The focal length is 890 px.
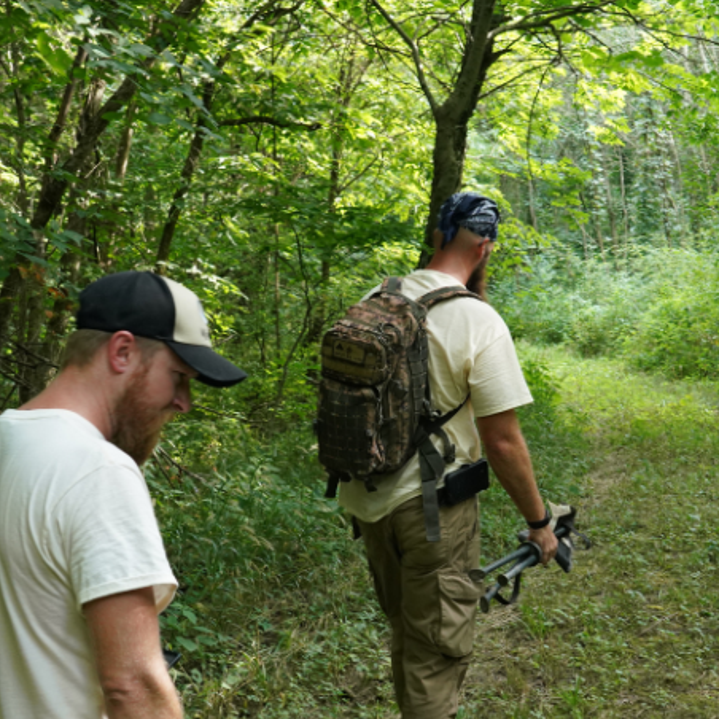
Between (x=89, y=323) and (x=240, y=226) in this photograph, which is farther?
(x=240, y=226)

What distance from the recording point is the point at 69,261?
7.30 meters

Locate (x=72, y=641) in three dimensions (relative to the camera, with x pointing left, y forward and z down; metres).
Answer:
(0.53, 1.71, 0.53)

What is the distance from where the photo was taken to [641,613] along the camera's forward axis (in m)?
5.52

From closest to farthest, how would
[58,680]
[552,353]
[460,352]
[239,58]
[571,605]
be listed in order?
1. [58,680]
2. [460,352]
3. [571,605]
4. [239,58]
5. [552,353]

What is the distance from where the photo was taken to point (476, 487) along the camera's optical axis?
353 centimetres

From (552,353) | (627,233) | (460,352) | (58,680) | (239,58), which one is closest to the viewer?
(58,680)

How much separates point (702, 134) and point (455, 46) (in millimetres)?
2946

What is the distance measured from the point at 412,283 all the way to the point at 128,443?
6.41ft

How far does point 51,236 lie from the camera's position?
14.9 ft

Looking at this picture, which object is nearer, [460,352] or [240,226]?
[460,352]

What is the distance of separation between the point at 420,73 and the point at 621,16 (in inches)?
84.6

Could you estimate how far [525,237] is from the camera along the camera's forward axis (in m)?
11.1

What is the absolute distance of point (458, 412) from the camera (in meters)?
3.55

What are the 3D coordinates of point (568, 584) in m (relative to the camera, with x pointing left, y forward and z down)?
(-1.47, 6.13, 1.58)

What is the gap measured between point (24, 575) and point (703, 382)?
14445mm

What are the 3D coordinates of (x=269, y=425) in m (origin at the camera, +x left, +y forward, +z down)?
(0.96, 9.73, 0.72)

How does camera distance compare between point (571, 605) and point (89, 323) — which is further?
point (571, 605)

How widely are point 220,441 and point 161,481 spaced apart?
5.00 feet

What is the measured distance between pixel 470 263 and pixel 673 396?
10.5m

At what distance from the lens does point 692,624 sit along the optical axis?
208 inches

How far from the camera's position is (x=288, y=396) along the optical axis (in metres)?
10.2

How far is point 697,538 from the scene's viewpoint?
21.9 feet
